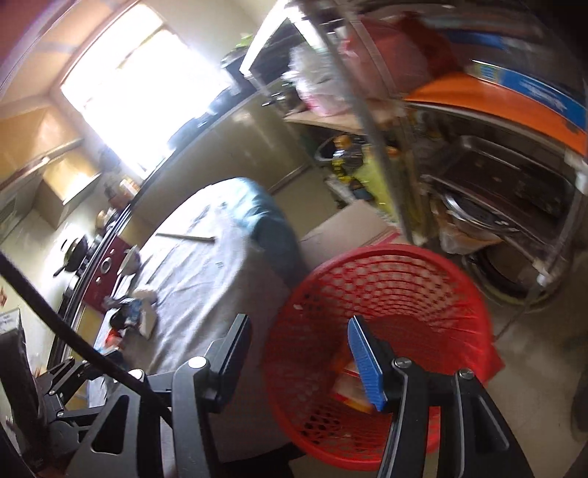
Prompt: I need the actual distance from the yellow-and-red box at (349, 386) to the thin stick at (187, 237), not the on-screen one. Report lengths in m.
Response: 0.451 metres.

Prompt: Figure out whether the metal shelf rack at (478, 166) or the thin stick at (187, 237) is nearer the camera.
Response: The metal shelf rack.

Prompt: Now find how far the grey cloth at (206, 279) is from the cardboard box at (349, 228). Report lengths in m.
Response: 0.312 metres.

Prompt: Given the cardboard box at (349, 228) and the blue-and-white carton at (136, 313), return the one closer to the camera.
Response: The blue-and-white carton.

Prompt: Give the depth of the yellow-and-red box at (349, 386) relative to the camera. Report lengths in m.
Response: 0.244 metres.

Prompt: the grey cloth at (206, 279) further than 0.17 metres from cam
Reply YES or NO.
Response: YES.

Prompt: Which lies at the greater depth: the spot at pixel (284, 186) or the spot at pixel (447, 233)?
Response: The spot at pixel (284, 186).

